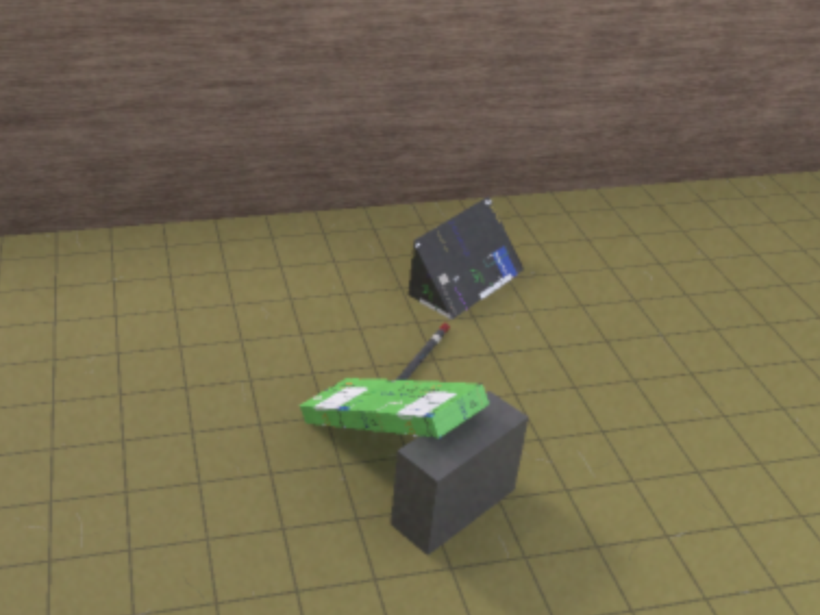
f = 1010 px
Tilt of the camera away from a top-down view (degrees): 53
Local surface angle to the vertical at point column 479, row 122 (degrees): 0
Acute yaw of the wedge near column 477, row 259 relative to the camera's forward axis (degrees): 36
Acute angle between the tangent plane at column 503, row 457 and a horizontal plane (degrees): 90
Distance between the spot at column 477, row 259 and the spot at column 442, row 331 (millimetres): 99
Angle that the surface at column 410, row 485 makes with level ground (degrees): 90
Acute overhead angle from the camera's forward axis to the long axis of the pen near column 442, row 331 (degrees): 24
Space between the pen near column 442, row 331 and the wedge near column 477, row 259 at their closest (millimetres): 16
